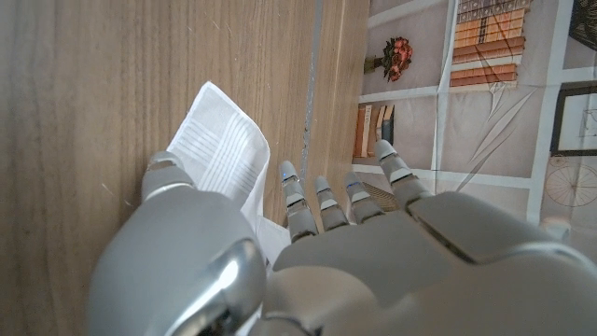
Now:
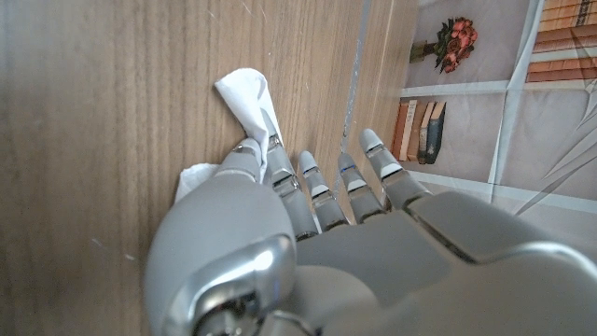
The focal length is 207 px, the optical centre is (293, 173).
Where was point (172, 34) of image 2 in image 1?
[161, 40]
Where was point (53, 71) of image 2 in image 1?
[82, 61]
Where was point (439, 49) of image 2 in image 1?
[386, 62]
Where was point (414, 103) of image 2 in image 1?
[369, 107]
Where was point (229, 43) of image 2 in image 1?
[203, 49]
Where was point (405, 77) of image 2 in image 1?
[361, 86]
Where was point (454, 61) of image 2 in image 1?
[397, 71]
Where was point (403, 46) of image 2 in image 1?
[356, 60]
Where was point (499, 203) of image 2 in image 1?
[441, 185]
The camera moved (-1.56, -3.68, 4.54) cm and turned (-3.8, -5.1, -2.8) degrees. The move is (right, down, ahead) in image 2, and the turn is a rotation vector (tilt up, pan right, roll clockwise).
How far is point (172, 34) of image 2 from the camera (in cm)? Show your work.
Match in image 1: (161, 40)
Lens distortion: small, but non-square pixels can throw off triangulation
Depth ≈ 10.6 cm
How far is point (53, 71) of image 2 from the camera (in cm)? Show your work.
Match in image 1: (82, 61)
Lens distortion: small, but non-square pixels can throw off triangulation
Depth ≈ 7.8 cm
